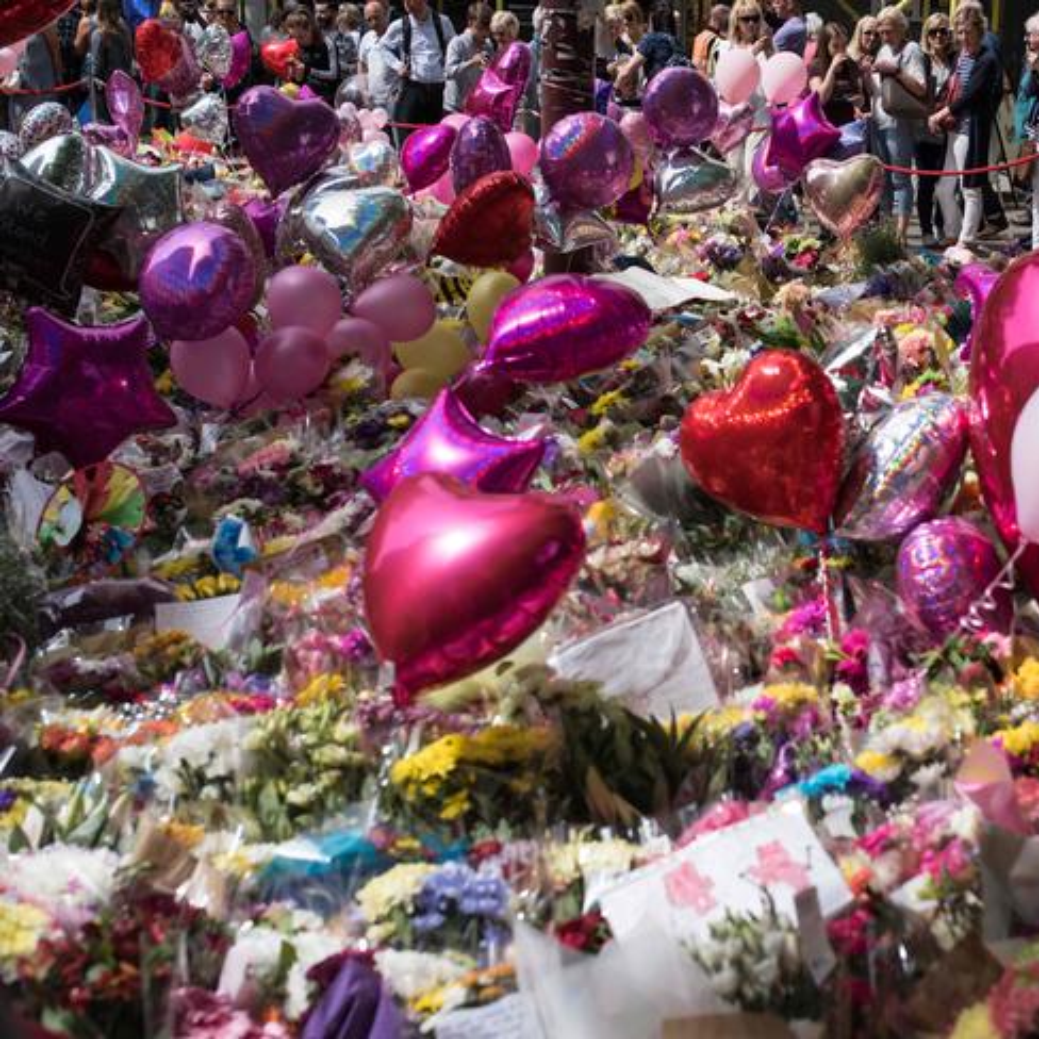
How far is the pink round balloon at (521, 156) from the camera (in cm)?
708.4
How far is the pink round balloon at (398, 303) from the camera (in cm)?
560.9
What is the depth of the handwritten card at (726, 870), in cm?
233.6
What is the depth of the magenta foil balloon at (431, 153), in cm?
727.0
